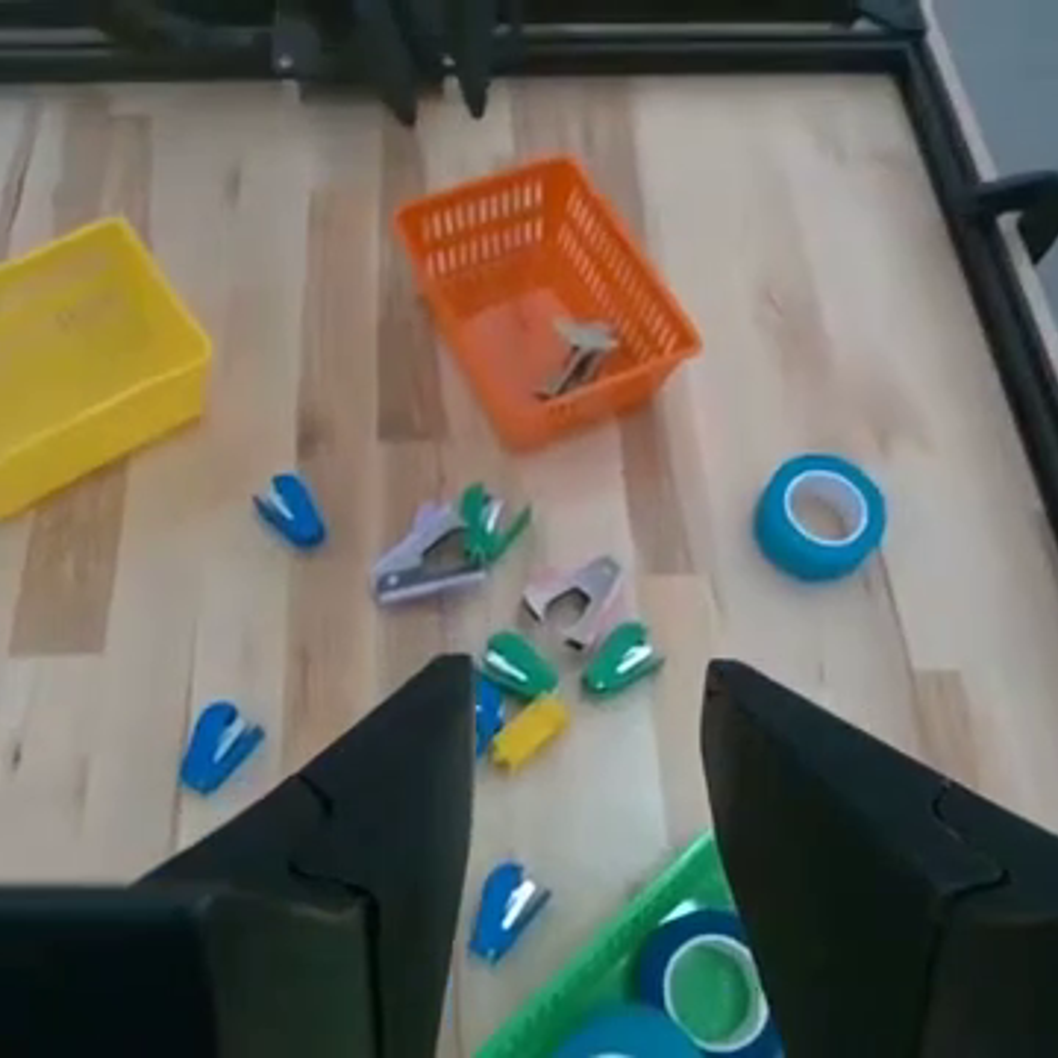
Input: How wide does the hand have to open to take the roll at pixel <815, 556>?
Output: The roll at pixel <815, 556>: about 2.6 inches.
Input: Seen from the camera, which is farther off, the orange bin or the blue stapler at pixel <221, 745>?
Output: Looks like the orange bin.
